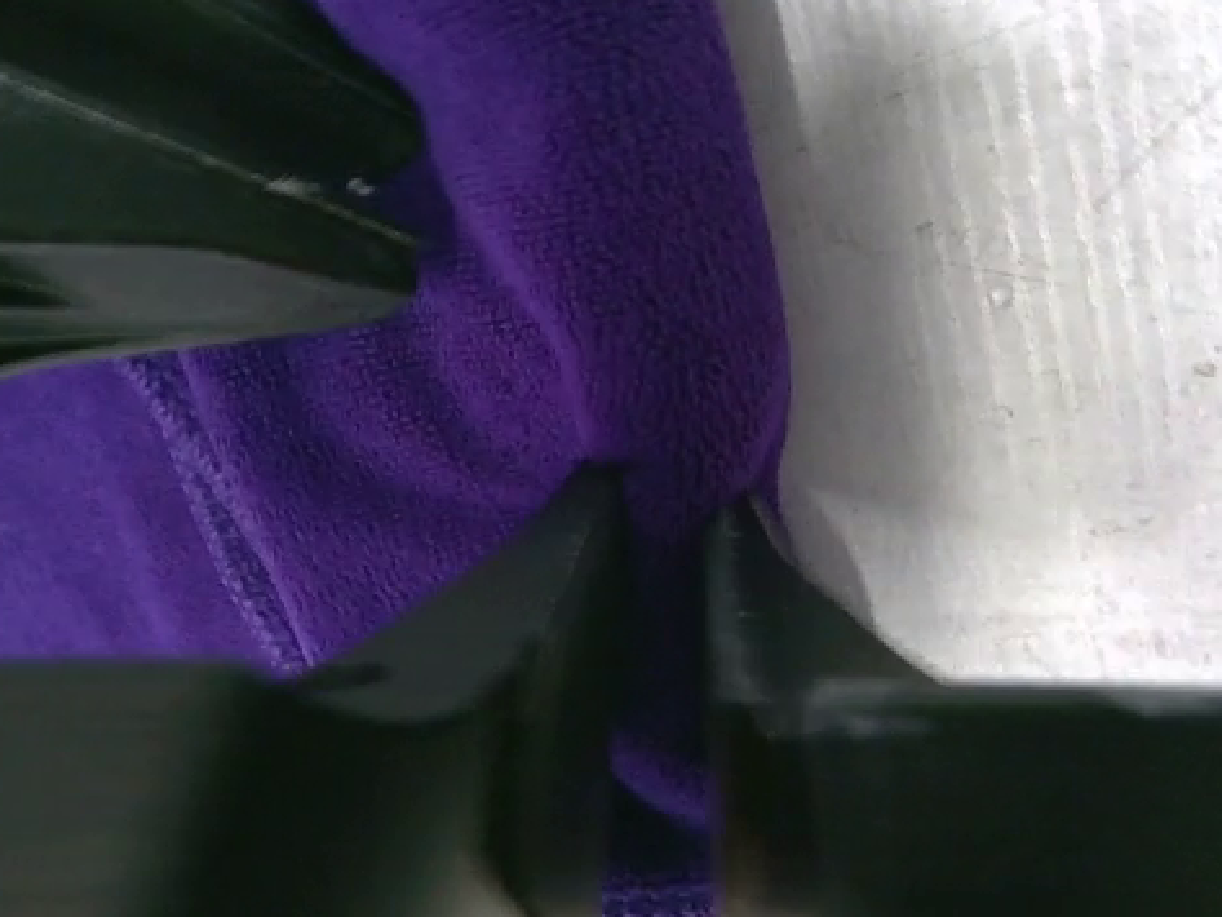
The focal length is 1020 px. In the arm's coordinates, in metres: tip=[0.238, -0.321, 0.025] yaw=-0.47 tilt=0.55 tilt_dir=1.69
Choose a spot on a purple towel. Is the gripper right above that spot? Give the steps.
Purple towel: pixel (254, 502)
Spot straight below the gripper: (693, 450)
Gap right in the image ≈ -0.071 m
Gap up in the image ≈ -0.014 m
Image right, in the arm's axes = (cos(yaw), sin(yaw)) = (cos(-0.47), sin(-0.47)) = (0.892, -0.453)
Image up, in the arm's axes = (-sin(yaw), cos(yaw)) = (0.453, 0.892)
Move = gap right · image right + gap up · image up = -0.071 · (0.892, -0.453) + (-0.014) · (0.453, 0.892) = (-0.070, 0.020) m
New position = tip + move = (0.238, -0.321) + (-0.070, 0.020) = (0.168, -0.301) m
Length of the move = √((-0.070)² + 0.020²) = 0.073 m
Lined up (within 0.02 m)? 0.073 ≥ 0.02, so no
